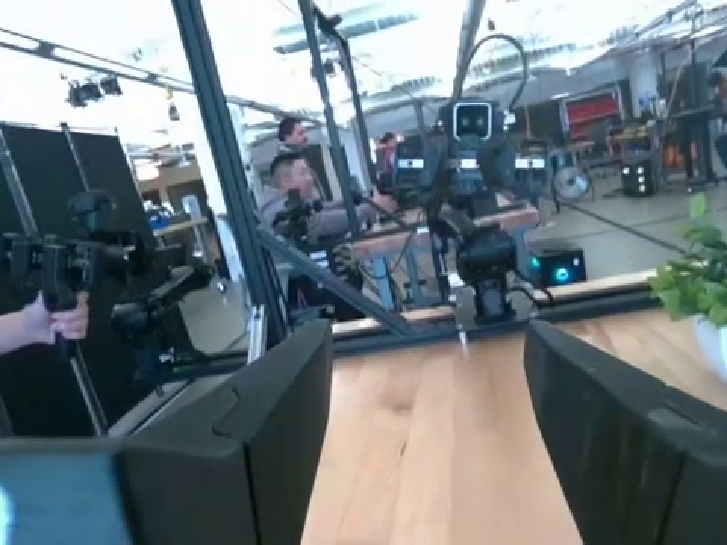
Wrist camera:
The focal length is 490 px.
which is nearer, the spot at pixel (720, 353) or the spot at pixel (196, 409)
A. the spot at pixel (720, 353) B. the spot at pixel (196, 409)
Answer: B
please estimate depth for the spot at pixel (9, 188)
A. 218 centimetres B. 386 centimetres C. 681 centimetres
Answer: A
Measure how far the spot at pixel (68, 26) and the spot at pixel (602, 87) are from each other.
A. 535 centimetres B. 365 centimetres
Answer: B
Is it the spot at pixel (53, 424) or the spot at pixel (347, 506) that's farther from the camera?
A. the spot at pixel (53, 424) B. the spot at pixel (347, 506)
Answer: A
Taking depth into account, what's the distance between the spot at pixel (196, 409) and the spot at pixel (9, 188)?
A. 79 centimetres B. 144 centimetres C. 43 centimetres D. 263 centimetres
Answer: D
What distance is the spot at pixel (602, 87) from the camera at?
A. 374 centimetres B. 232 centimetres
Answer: A
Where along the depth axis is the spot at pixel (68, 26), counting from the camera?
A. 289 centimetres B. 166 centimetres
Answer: A
